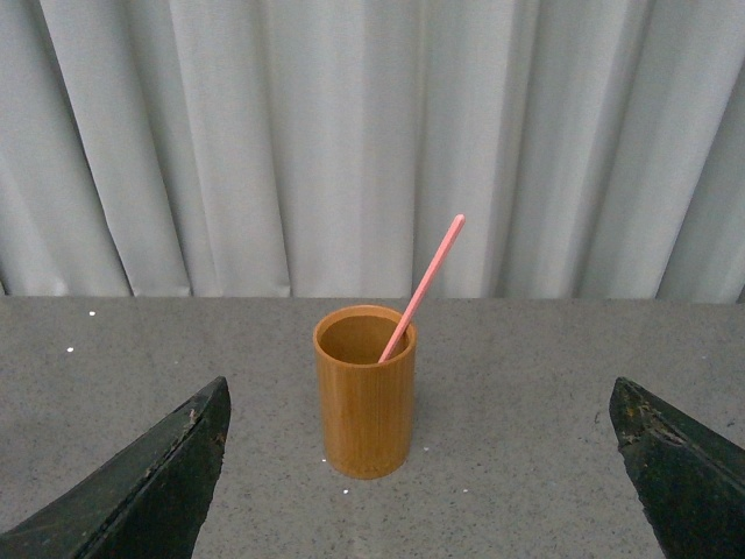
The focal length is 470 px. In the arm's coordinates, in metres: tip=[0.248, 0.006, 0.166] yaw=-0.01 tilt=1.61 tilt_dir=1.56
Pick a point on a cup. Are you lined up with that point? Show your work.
Cup: at (366, 393)
Where the gripper would land, going straight down: below the image
Error right in the image ≈ -0.018 m
Error up in the image ≈ 0.193 m
Image right, in the arm's axes = (cos(yaw), sin(yaw)) = (cos(-0.01), sin(-0.01)) = (1.000, -0.010)
Image up, in the arm's axes = (-sin(yaw), cos(yaw)) = (0.010, 1.000)
Move = error right × image right + error up × image up = -0.018 × (1.000, -0.010) + 0.193 × (0.010, 1.000) = (-0.016, 0.193) m
New position = tip + move = (0.248, 0.006) + (-0.016, 0.193) = (0.232, 0.199) m
Distance to move = √((-0.016)² + 0.193²) = 0.194 m
Lined up (within 0.02 m)? 0.194 ≥ 0.02, so no
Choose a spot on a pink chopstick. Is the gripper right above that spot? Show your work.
Pink chopstick: at (456, 226)
Where the gripper would land, going straight down: below the image
Error right in the image ≈ 0.055 m
Error up in the image ≈ 0.260 m
Image right, in the arm's axes = (cos(yaw), sin(yaw)) = (cos(-0.01), sin(-0.01)) = (1.000, -0.010)
Image up, in the arm's axes = (-sin(yaw), cos(yaw)) = (0.010, 1.000)
Move = error right × image right + error up × image up = 0.055 × (1.000, -0.010) + 0.260 × (0.010, 1.000) = (0.058, 0.259) m
New position = tip + move = (0.248, 0.006) + (0.058, 0.259) = (0.306, 0.265) m
Distance to move = √(0.058² + 0.259²) = 0.265 m
Lined up (within 0.02 m)? 0.265 ≥ 0.02, so no
